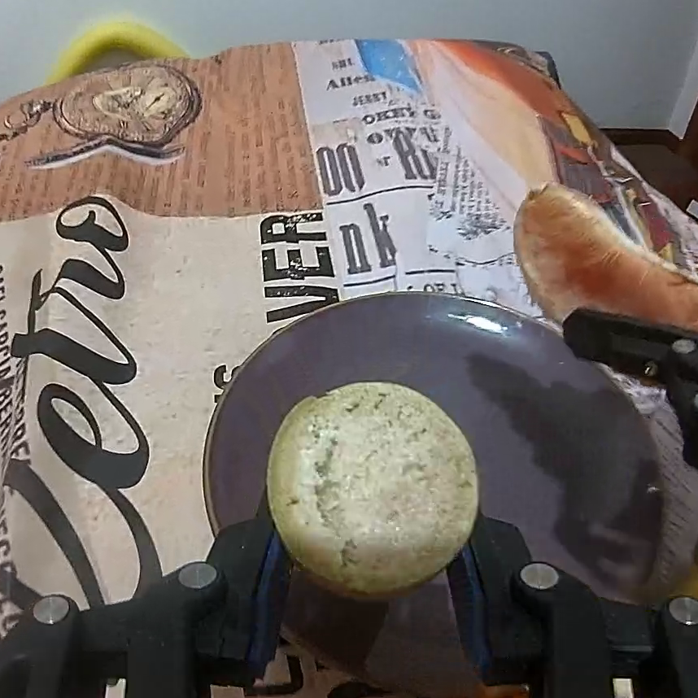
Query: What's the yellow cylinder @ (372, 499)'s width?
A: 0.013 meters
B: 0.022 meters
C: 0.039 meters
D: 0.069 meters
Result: C: 0.039 meters
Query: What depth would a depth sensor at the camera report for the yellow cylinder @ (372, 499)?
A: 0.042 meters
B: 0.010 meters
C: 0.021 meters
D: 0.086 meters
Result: D: 0.086 meters
